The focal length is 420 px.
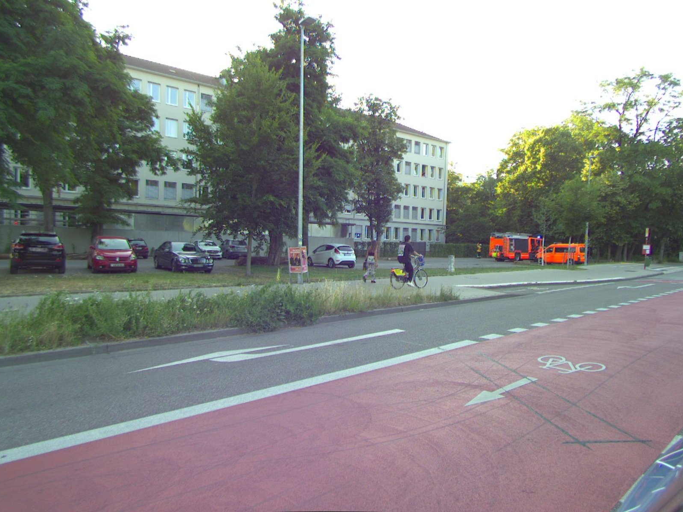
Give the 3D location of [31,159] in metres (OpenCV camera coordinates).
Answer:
(-10.95, -3.28, 14.62)

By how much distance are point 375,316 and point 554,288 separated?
1102 centimetres

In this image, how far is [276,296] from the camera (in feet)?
27.8

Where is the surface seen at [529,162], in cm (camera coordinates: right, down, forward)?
(2703, -1301, 6164)

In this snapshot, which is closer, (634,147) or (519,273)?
(519,273)

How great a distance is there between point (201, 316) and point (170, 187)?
40.1 m

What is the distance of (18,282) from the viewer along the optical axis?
12504 mm

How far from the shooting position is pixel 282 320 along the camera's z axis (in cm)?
835

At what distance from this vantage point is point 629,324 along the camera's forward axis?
8.77m

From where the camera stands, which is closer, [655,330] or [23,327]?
[23,327]

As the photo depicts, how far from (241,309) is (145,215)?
98.0 feet

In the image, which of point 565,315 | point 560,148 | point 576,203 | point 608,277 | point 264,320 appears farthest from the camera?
point 560,148

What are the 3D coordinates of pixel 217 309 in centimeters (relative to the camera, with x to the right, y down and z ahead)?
(-235, 97, 796)

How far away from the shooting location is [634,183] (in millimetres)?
48142

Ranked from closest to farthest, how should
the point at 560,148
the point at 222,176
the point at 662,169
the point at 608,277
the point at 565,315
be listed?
the point at 565,315 < the point at 222,176 < the point at 608,277 < the point at 662,169 < the point at 560,148

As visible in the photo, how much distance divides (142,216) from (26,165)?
19.6 metres

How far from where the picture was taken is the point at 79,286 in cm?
1089

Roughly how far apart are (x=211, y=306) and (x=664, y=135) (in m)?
60.1

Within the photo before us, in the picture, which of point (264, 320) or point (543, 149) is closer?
point (264, 320)

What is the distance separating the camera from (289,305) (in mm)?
8633

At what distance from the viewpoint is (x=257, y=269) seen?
68.6ft

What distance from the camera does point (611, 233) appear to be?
48358mm

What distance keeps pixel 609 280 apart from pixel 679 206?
1439 inches
